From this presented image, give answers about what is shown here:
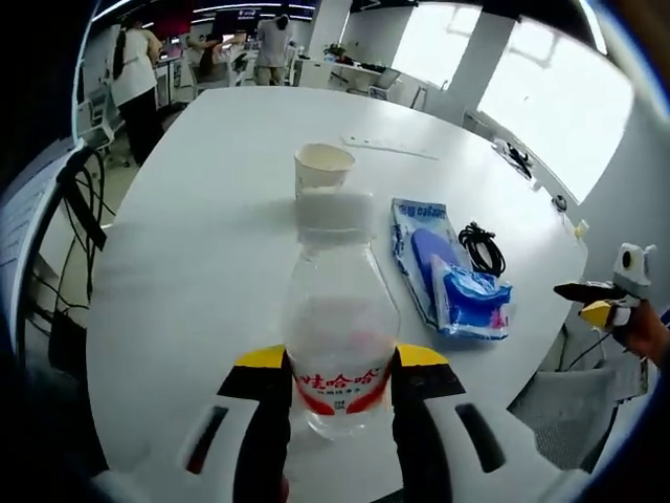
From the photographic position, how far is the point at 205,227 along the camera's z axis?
0.787 ft

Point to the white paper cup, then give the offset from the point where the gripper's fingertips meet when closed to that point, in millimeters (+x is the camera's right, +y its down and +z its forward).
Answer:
(322,171), offset (-18, -135, 103)

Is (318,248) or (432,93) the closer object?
(318,248)

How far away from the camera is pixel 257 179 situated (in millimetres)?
316

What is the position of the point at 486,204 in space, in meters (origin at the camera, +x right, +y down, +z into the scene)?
(0.376, -0.117, 0.480)

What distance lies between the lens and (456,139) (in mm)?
835

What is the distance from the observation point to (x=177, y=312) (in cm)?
17.2

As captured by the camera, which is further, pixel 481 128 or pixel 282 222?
pixel 481 128

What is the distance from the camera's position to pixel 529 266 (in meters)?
0.376

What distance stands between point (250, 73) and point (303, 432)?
120.34 inches

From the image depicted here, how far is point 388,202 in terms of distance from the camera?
1.168 ft

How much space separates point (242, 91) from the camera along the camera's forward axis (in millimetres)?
627

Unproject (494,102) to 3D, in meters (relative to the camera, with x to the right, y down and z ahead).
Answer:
(1.889, -1.824, 1.776)

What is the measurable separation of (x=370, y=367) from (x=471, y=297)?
192 millimetres

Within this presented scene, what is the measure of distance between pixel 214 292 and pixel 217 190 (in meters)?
0.167

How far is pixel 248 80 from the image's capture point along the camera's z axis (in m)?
1.906

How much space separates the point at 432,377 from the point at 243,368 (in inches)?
3.13
